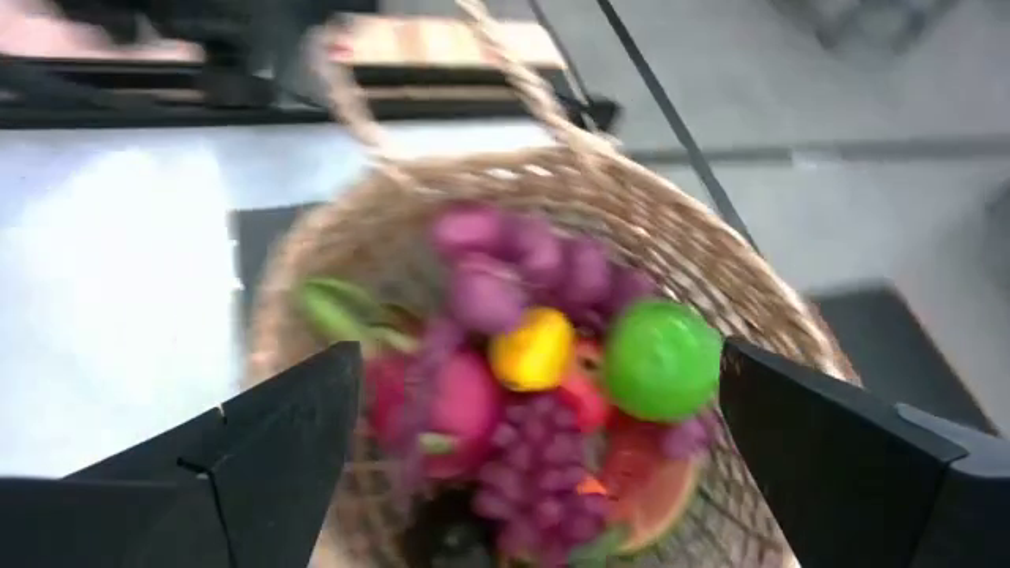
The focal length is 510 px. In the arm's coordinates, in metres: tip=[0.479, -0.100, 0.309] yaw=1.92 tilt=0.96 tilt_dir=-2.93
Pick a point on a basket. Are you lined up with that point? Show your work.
Basket: pixel (355, 242)
Where the gripper would land if lowered straight down: (430, 545)
Offset right in the image ≈ -0.070 m
Offset up in the image ≈ 0.141 m
Image right, in the arm's axes = (cos(yaw), sin(yaw)) = (cos(1.92), sin(1.92)) = (-0.342, 0.940)
Image up, in the arm's axes = (-sin(yaw), cos(yaw)) = (-0.940, -0.342)
Move = offset right × image right + offset up × image up = -0.070 × (-0.342, 0.940) + 0.141 × (-0.940, -0.342) = (-0.109, -0.114) m
Goal = tip + move = (0.479, -0.100) + (-0.109, -0.114) = (0.370, -0.214) m
Distance to move = √((-0.109)² + (-0.114)²) = 0.158 m
Lined up (within 0.02 m)? 0.158 ≥ 0.02, so no
